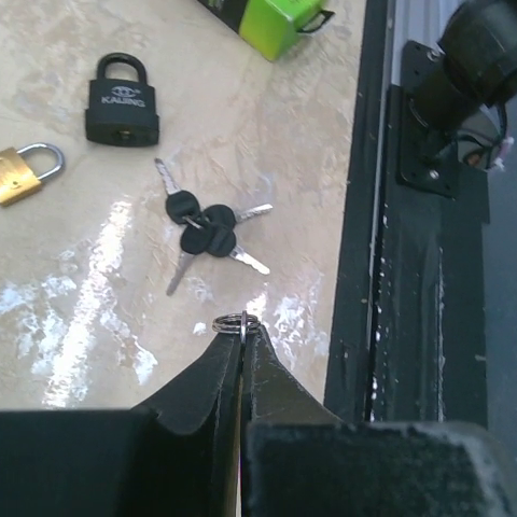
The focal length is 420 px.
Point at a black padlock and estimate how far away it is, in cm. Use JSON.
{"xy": [123, 102], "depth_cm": 33.1}
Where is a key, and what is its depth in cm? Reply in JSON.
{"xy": [206, 228], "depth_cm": 33.2}
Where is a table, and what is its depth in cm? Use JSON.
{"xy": [26, 324], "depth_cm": 28.3}
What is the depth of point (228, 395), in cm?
8.4
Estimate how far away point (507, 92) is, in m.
0.357
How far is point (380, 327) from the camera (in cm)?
36.4
